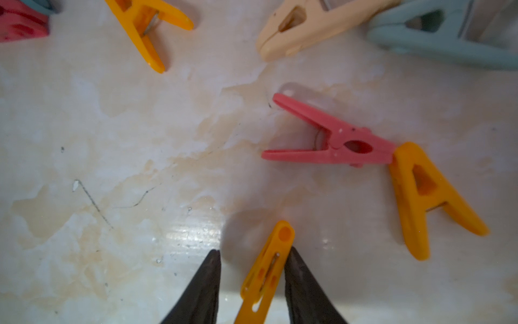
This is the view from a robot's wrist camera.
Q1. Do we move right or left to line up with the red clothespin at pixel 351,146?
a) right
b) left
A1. a

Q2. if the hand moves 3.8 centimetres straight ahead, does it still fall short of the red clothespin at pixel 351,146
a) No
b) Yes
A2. a

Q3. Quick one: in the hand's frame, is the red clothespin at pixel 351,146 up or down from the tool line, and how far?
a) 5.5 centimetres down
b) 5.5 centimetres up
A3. b

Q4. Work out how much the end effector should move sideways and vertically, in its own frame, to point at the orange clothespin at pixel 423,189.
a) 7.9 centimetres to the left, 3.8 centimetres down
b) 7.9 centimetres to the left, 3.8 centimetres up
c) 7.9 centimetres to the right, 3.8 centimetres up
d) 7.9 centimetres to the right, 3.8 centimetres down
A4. c

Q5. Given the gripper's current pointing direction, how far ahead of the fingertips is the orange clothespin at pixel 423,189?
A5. 0.8 centimetres

